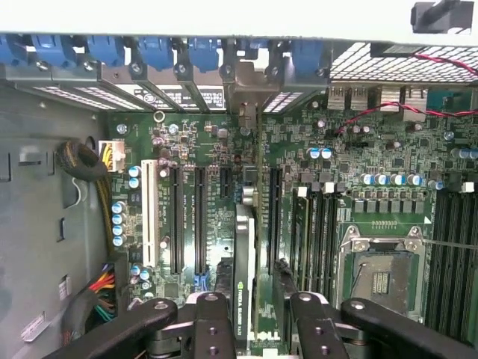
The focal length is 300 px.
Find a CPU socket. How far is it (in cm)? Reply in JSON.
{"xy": [385, 273], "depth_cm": 25.3}
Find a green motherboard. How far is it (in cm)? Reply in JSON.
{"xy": [299, 149], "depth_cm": 24.1}
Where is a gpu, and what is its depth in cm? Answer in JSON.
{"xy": [245, 254], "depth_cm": 17.6}
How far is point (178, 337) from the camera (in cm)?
9.2
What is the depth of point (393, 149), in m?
0.243
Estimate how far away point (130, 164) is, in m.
0.239
